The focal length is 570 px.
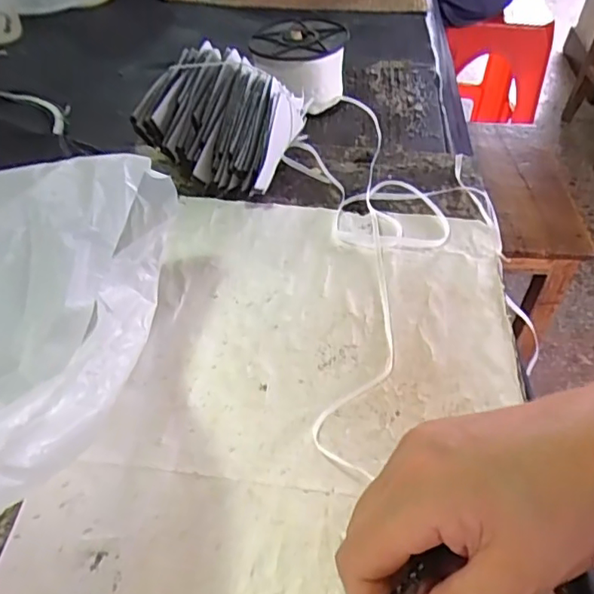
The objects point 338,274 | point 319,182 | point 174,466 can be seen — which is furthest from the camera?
point 319,182

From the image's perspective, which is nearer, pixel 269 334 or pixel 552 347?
pixel 269 334

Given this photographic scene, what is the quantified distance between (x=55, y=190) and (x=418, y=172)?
29.9 centimetres

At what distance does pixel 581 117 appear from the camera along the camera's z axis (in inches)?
79.77

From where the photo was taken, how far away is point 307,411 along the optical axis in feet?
1.034

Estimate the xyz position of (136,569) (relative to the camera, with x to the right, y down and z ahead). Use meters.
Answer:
(-0.073, 0.123, 0.257)

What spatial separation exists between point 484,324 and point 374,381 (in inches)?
3.46

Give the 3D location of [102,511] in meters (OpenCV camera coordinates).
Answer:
(-0.094, 0.103, 0.274)

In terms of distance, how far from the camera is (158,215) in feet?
1.131

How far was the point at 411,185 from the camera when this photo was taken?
0.452 m

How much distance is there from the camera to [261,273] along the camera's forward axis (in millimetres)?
387

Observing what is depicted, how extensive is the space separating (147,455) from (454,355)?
0.186m

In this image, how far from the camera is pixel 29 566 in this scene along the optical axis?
0.838ft

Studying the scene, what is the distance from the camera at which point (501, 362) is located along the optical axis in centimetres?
34.1

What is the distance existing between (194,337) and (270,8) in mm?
611

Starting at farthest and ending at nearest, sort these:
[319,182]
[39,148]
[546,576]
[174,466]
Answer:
[39,148] > [319,182] > [174,466] > [546,576]

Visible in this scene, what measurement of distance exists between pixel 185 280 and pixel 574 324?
4.088 feet

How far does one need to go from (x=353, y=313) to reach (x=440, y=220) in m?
0.119

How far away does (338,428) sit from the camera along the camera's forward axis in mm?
309

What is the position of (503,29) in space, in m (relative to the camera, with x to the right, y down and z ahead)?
(0.485, -0.628, 1.334)

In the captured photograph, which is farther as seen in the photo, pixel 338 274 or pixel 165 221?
pixel 338 274

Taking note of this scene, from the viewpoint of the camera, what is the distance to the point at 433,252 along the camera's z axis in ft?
1.338
